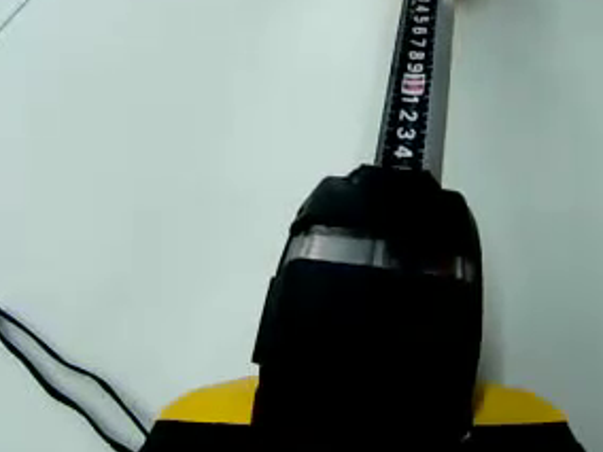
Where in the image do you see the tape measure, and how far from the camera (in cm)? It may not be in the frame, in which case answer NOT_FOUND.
(x=366, y=329), 7.9 cm
